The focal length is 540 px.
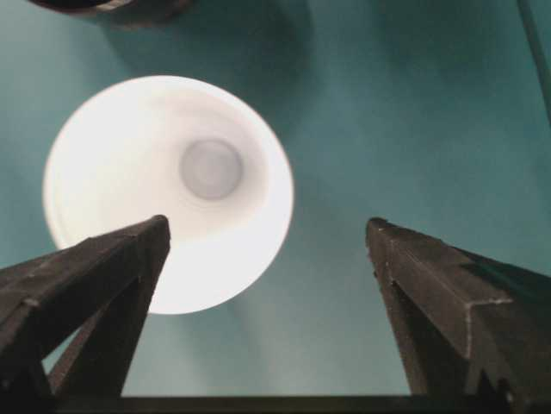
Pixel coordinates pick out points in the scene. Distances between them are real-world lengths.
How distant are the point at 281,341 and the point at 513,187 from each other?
129 mm

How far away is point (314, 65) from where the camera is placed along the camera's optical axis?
23.2 centimetres

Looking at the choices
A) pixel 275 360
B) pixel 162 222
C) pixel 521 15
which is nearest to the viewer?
pixel 162 222

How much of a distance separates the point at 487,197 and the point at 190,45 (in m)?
0.147

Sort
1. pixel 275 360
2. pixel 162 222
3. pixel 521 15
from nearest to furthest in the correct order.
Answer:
pixel 162 222, pixel 521 15, pixel 275 360

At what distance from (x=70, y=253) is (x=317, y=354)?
0.192 meters

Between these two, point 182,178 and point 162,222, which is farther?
point 182,178

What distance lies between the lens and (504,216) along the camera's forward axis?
24.2cm

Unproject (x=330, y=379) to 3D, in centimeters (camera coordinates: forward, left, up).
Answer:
(26.6, -2.1, -7.2)

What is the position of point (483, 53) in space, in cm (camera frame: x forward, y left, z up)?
(22.6, -8.3, 7.6)

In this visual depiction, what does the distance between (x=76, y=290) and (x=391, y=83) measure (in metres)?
0.188

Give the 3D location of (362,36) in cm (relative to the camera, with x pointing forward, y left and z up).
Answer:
(22.8, -3.2, 8.3)

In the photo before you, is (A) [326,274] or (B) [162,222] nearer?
(B) [162,222]

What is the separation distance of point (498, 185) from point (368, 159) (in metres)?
0.060

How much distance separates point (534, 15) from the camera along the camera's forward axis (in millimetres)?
224

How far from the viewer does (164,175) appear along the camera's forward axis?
234mm

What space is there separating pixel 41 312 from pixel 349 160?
0.618ft

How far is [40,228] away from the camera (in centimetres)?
25.5

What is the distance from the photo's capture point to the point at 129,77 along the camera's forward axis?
0.777 ft

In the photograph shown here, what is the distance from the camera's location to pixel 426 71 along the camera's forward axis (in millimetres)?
229

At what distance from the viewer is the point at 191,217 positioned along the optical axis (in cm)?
24.0

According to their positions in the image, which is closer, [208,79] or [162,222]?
[162,222]

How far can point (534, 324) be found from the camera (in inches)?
2.48
